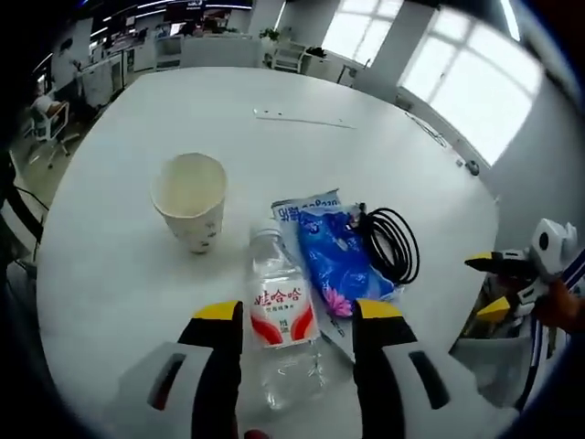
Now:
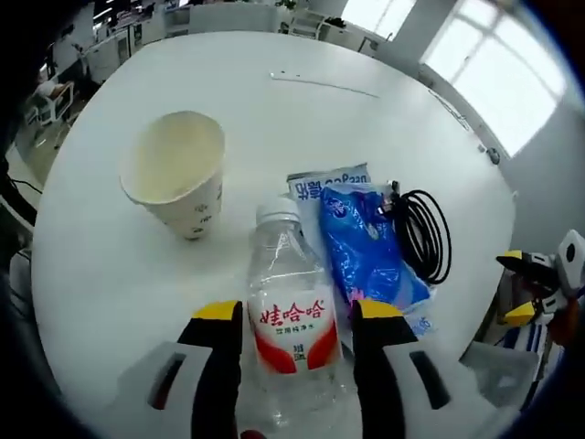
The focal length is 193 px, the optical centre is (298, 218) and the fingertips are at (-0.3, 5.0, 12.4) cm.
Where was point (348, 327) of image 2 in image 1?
[330, 323]
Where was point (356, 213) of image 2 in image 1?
[327, 230]
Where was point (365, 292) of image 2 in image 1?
[337, 290]
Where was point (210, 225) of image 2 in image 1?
[214, 241]
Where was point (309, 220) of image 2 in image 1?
[290, 237]
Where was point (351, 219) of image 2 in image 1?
[323, 234]
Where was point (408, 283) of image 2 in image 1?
[375, 282]
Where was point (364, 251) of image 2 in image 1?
[336, 260]
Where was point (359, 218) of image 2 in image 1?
[331, 233]
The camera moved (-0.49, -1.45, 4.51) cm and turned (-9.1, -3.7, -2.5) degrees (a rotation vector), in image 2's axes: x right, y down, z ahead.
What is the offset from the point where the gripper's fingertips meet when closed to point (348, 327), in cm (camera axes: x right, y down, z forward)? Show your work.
Match in image 1: (330, 323)
Lens distortion: too large to triangulate
Depth ≈ 13.4 cm
Right of the camera ≈ 4.1 cm
Down from the camera ≈ 8.8 cm
Offset = (right, down, depth) − fingertips = (4.1, 8.8, 13.4) − (-0.3, 5.0, 12.4) = (4.4, 3.8, 1.0) cm
Is that point where the fingertips would close? no
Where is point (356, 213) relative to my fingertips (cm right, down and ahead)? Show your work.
Match in image 1: (327, 230)
Lens distortion: small
Without the rotation = (327, 230) rotated by (9.1, 3.7, 2.5) degrees = (340, 201)
Parallax in x = 340 − 356 = -16 px
Pixels from centre = 340 − 298 = 42 px
Depth = (focal length × move right − pixels from centre × move ahead) / parallax = (193 × (-0.49) − 42 × 4.51) / (-16) = (-94.57 − 189.42) / (-16) = -283.99 / (-16) = 17.7 cm
Right of the camera ≈ 5.5 cm
Down from the camera ≈ -0.4 cm
Offset = (right, down, depth) − fingertips = (5.5, -0.4, 17.7) − (-0.3, 5.0, 12.4) = (5.8, -5.4, 5.3) cm
Is that point where the fingertips would close? no
